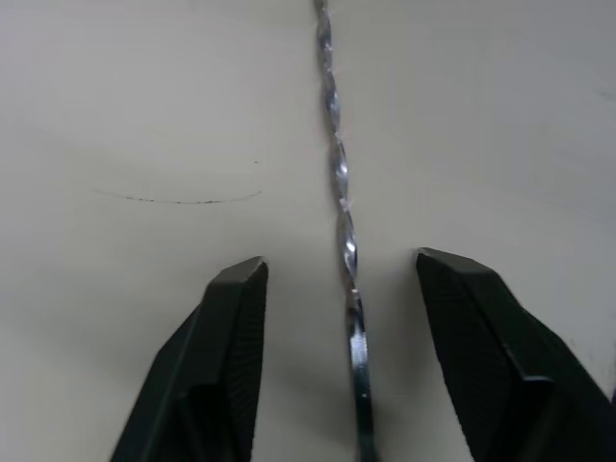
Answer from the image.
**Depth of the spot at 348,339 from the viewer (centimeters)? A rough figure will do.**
10 centimeters.

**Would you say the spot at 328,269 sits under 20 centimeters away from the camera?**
Yes.

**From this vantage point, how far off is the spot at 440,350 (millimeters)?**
80 millimeters.

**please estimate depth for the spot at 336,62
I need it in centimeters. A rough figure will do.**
11 centimeters.

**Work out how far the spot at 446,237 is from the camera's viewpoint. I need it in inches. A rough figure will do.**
4 inches.

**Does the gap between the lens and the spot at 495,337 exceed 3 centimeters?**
Yes.

